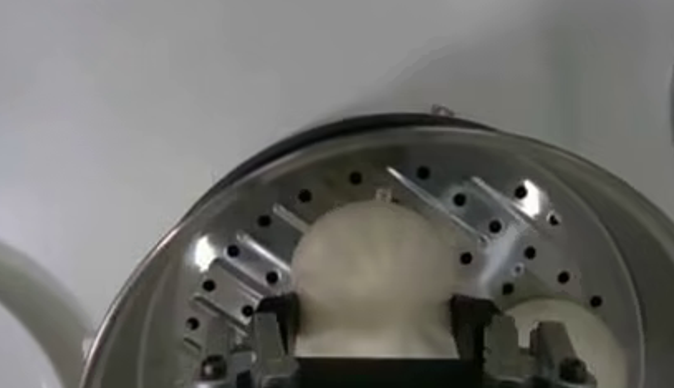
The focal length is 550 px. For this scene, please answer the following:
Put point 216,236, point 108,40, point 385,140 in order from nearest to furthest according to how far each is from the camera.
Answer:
point 385,140 → point 216,236 → point 108,40

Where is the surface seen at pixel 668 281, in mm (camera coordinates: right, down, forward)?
(158, 41, 258)

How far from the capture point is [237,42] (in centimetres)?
41.7

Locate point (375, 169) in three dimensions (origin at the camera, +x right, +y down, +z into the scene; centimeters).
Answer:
(2.0, -1.2, 28.2)

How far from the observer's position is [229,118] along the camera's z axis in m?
0.424

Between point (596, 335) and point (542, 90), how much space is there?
227 millimetres

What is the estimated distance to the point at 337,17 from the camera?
41.9 centimetres

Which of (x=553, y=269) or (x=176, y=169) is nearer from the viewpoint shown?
(x=553, y=269)

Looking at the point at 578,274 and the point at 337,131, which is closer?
the point at 337,131

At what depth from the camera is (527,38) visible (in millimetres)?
430

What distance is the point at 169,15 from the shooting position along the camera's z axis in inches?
16.16

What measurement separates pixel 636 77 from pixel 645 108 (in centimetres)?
2.7

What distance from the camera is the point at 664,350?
0.930 feet

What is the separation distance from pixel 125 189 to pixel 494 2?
12.68 inches

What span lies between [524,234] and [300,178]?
12.2cm

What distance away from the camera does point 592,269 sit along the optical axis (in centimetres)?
29.4

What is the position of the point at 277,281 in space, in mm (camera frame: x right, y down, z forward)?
(-31, 45, 290)

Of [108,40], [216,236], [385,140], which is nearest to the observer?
[385,140]

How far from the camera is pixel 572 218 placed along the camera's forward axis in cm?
28.8

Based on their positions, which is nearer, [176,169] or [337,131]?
[337,131]

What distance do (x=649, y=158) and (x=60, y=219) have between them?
47.6cm

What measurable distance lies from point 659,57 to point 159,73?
1.309ft

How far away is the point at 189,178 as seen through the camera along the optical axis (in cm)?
42.8
